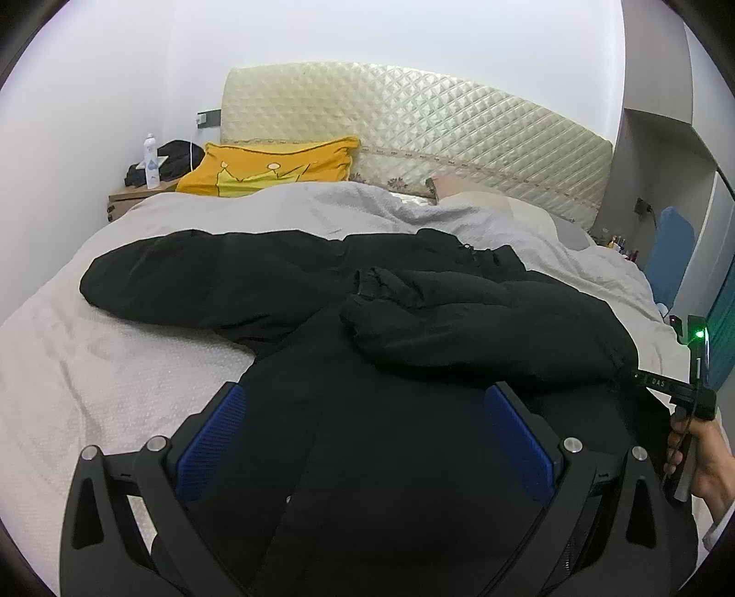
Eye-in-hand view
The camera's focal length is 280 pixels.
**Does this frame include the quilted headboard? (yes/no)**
Yes

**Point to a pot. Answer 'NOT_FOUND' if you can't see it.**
NOT_FOUND

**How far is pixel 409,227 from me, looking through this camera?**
From the lens, pixel 409,227 is about 0.567 m away.

